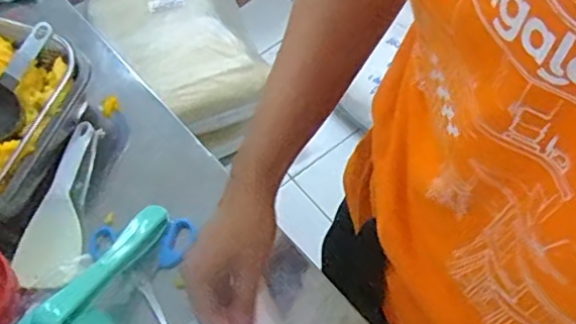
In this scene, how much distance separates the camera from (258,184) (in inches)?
19.03

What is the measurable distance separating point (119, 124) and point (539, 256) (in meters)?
0.575

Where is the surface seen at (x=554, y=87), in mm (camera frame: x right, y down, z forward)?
(91, -25, 198)

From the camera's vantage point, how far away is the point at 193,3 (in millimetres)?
1643

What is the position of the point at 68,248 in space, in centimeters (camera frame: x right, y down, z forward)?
(-22.5, 9.0, 60.2)

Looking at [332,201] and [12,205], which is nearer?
[12,205]

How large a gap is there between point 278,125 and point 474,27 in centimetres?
26.3

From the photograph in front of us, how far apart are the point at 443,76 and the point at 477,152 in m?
0.047

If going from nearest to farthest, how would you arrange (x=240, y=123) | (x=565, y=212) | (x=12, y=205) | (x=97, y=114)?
1. (x=565, y=212)
2. (x=12, y=205)
3. (x=97, y=114)
4. (x=240, y=123)

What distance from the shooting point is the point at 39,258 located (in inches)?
23.60

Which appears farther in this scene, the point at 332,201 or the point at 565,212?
the point at 332,201

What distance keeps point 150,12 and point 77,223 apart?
108.0cm

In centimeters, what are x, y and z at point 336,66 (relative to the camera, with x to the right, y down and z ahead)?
(4.0, -7.7, 47.9)

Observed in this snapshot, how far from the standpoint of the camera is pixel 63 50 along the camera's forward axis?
2.178 ft

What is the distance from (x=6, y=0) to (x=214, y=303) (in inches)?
21.60

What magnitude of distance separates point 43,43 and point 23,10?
0.181 metres

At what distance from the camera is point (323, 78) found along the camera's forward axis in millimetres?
479

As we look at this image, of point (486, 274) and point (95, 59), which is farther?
point (95, 59)

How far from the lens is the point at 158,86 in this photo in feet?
4.772

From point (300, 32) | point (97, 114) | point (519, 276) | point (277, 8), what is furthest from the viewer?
point (277, 8)

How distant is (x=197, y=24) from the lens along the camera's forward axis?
1.547 metres

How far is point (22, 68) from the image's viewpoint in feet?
2.110

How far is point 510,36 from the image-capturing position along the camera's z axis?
20.3 cm
